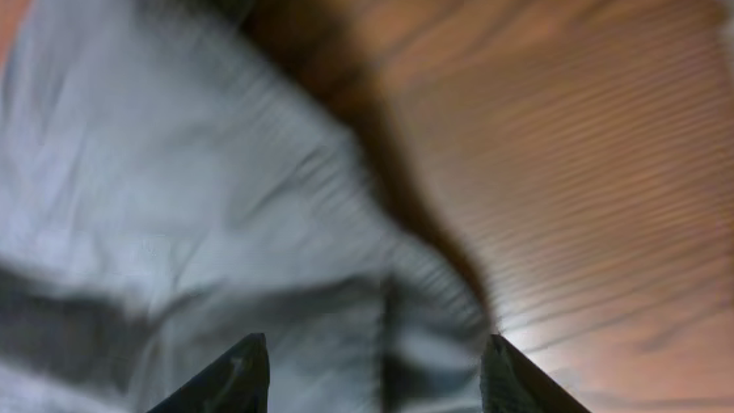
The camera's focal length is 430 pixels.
Point (x=181, y=71) — depth? Answer in cm.
Answer:
22.1 centimeters.
Verify: point (x=614, y=88) has smaller depth from the camera than point (x=285, y=215).
Answer:
Yes
How far does point (x=656, y=247) lie from the point of view of this shot? Answer in cm.
Answer:
Approximately 21.4 centimeters.
Please report the distance between the lens and point (x=182, y=172). Answer in cm.
Answer:
Roughly 24.1 centimeters.
Find out if point (x=573, y=270) is farther than 10 centimeters from the camera
Answer:
Yes
Find the depth of point (x=126, y=104). Answer in cm.
Answer:
I'd say 23.2 centimeters.
